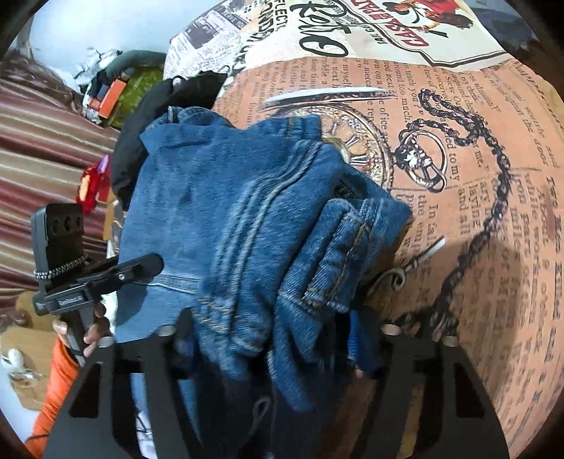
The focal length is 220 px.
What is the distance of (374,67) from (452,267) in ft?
0.647

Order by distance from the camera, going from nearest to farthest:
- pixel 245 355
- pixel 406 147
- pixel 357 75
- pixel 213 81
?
1. pixel 245 355
2. pixel 406 147
3. pixel 357 75
4. pixel 213 81

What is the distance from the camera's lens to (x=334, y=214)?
8.5 centimetres

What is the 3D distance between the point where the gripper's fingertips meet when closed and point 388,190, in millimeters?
104

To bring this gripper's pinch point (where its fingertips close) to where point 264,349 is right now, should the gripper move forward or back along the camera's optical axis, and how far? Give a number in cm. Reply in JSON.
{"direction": "back", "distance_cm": 4.9}

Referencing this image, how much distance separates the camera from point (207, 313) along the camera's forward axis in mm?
82

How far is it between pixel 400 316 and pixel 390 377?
0.188 ft

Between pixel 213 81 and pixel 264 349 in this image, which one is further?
pixel 213 81

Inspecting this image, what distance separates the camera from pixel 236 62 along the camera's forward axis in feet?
0.825

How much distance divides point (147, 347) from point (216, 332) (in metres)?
0.029

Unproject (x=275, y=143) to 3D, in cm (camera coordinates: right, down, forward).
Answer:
(0.0, -4.6, 10.5)

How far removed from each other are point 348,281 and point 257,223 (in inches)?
1.74

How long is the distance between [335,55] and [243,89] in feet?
0.379

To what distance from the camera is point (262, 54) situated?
20.9 centimetres

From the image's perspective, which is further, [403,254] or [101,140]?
[101,140]

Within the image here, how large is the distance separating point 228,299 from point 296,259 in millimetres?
31

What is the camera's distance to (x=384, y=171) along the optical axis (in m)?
0.141

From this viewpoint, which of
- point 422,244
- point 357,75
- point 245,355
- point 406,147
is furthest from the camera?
point 357,75

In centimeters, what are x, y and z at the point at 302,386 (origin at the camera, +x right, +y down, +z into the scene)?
(1.1, 6.4, 7.5)

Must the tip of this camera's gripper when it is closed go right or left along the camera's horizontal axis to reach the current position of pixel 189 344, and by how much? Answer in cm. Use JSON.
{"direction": "left", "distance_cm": 3.4}

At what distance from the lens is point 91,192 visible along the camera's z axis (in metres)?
0.846

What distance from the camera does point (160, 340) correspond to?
0.068 metres

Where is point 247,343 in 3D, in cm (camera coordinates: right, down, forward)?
(-1.1, 4.2, 7.7)

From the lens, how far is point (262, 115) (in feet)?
0.642

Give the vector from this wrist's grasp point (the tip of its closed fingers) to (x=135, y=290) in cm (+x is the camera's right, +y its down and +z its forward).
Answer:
(-12.2, 1.2, 2.7)

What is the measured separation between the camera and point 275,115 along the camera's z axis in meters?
0.187

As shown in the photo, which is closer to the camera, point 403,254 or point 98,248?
point 403,254
